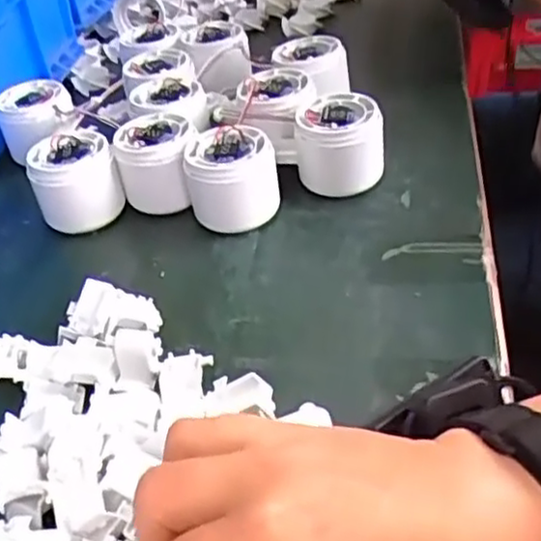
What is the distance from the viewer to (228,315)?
40.4 cm

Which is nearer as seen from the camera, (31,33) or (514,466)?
(514,466)

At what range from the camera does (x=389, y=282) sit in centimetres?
41.0

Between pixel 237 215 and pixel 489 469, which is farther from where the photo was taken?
pixel 237 215

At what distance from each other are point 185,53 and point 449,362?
34.5cm

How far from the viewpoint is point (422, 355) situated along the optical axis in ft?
1.193

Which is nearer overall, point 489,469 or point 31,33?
point 489,469

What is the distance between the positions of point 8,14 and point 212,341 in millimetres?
362

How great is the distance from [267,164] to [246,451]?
0.801 ft

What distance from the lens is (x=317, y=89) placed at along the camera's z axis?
0.501 metres

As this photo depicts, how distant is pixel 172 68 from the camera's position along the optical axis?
1.821 feet

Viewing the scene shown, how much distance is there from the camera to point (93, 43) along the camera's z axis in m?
0.712

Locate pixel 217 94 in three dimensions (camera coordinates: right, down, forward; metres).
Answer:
(-0.042, -0.141, 0.566)

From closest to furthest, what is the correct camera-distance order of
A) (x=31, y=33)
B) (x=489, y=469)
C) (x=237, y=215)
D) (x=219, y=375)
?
(x=489, y=469) < (x=219, y=375) < (x=237, y=215) < (x=31, y=33)

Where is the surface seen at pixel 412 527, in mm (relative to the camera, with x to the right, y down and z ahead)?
(44, 79, 219)

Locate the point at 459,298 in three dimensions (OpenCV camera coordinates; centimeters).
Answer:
(10.4, 1.6, 39.2)

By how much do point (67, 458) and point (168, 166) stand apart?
8.69 inches

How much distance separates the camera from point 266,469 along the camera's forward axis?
234mm

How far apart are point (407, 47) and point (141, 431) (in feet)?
2.233

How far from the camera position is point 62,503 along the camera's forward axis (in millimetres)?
298

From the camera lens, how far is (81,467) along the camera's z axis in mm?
300

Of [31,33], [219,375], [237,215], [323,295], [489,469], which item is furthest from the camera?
[31,33]

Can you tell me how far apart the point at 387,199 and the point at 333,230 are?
0.164ft
